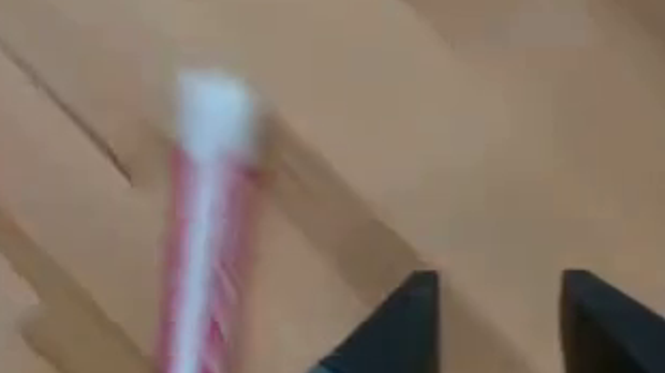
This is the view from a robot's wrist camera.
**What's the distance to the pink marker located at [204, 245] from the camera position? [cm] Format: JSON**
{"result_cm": 19.2}

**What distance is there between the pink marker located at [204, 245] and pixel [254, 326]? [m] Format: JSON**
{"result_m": 0.027}

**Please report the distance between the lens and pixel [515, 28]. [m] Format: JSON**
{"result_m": 0.173}

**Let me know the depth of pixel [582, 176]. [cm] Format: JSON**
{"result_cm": 17.0}

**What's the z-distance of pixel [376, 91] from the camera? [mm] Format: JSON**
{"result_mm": 184}

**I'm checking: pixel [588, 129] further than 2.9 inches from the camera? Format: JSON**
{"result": true}

